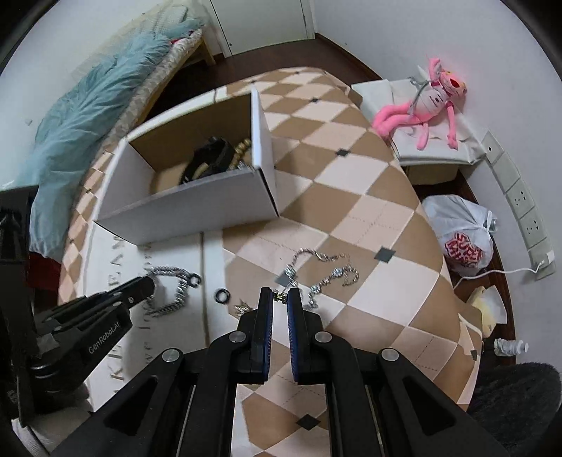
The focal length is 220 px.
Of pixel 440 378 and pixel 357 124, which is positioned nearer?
pixel 440 378

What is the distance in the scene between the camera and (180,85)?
56.46 inches

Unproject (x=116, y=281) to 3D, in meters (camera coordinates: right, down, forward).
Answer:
(-0.199, 0.052, 0.206)

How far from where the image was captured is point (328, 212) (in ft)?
0.618

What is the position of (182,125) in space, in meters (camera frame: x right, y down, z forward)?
(-0.111, -0.130, 0.206)

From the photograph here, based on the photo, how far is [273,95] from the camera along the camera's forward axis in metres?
0.287

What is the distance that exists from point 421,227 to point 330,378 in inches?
6.12

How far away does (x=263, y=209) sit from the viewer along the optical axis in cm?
18.3

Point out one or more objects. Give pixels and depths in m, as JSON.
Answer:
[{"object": "tiny gold earring stud", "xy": [280, 295], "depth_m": 0.168}]

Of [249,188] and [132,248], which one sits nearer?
[249,188]

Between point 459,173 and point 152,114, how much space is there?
194.0 cm

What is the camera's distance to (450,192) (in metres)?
0.571

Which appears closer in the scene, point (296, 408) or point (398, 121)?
point (296, 408)

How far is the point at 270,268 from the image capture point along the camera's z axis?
17.9cm

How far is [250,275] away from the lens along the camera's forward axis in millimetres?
180

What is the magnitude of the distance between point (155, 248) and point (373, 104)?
742mm

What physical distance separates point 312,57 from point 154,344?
187.7 centimetres

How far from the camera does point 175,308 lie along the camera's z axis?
180mm
